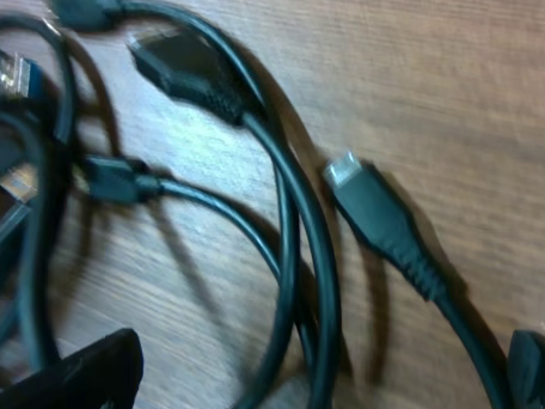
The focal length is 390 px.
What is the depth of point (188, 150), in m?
0.126
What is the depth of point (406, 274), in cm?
10.2
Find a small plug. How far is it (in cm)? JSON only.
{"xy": [363, 203], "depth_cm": 10.4}
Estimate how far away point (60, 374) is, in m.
0.068
